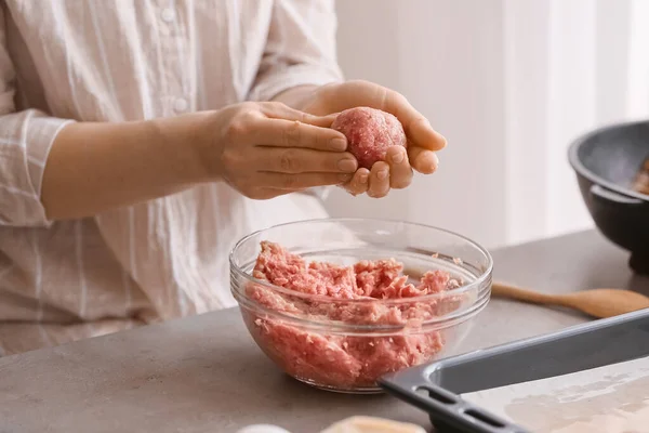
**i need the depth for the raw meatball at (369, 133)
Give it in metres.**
1.120

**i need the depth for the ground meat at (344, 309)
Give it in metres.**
1.060

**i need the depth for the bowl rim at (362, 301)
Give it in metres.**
1.051

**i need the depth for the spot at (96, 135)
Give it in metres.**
1.296

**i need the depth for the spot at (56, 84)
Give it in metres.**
1.364

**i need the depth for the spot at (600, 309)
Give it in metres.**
1.257

